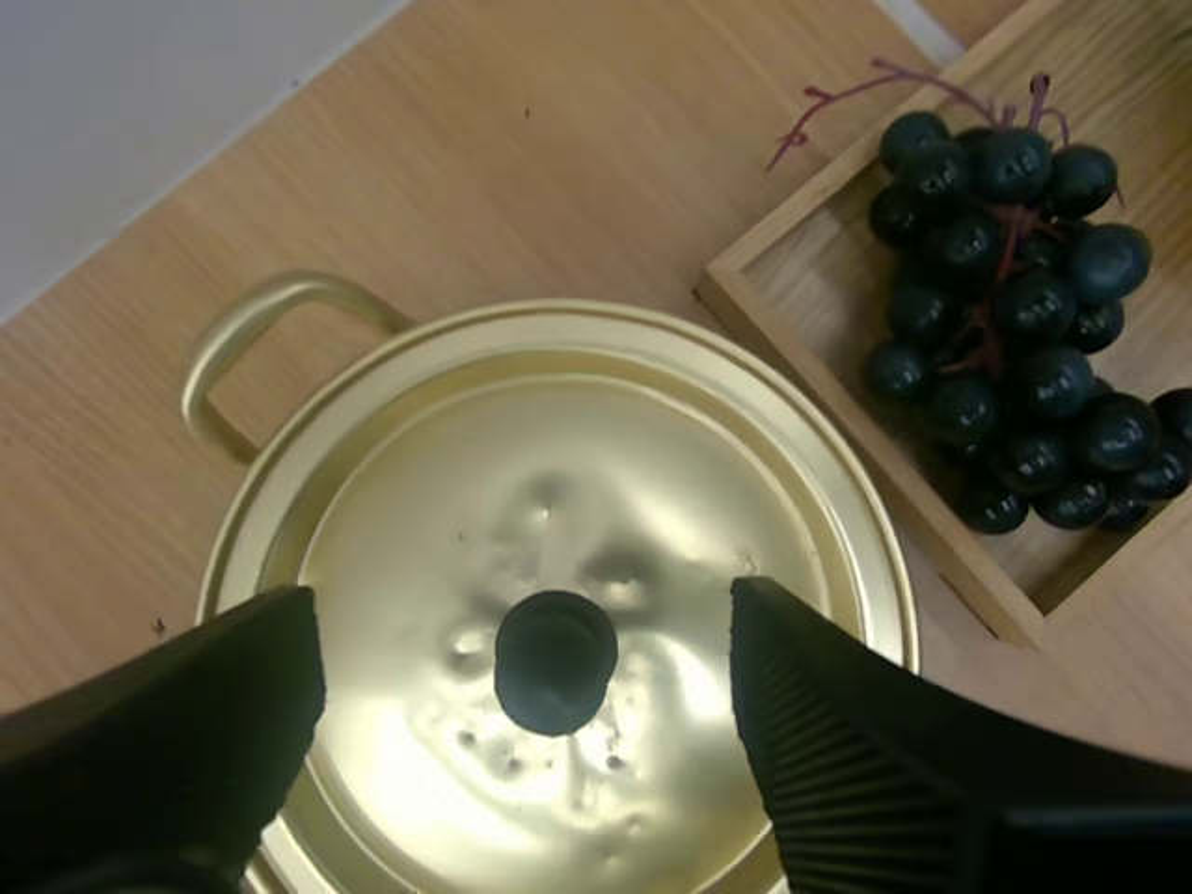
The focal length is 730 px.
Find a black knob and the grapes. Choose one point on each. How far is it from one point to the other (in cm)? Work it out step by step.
Black knob: pixel (555, 660), depth ~ 14.5 cm
Grapes: pixel (1015, 317), depth ~ 20.0 cm
Offset across the image ~ 14.7 cm
Depth offset = 20.0 - 14.5 = 5.5 cm
Straight-line distance = sqrt(offset across the image**2 + depth offset**2) = sqrt(14.7**2 + 5.5**2) = 15.7 cm
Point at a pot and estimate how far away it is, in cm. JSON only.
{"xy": [282, 541], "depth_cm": 17.4}
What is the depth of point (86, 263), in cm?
25.0
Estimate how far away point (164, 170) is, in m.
0.247
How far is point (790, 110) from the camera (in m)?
0.261
